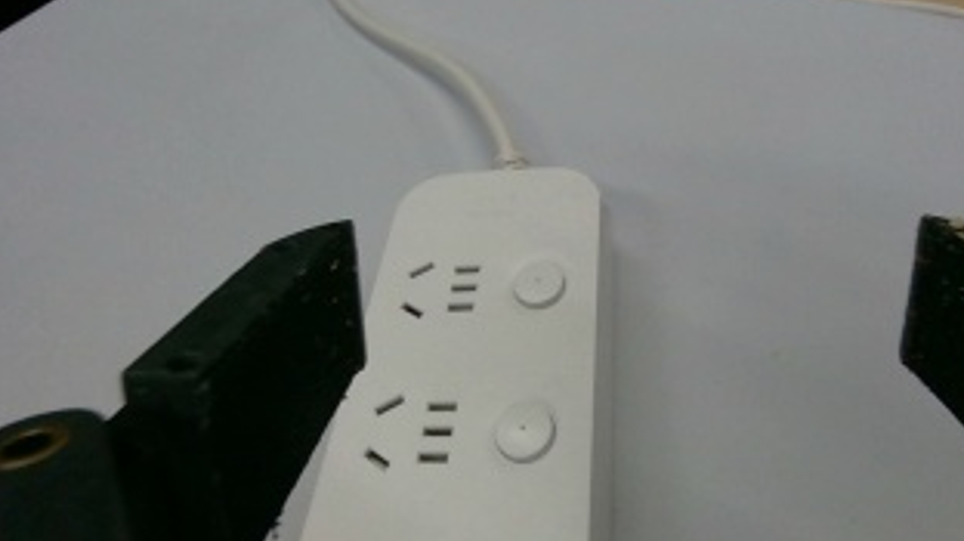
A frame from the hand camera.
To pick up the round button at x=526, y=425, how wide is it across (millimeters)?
14 millimeters
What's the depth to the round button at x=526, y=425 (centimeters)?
16 centimeters
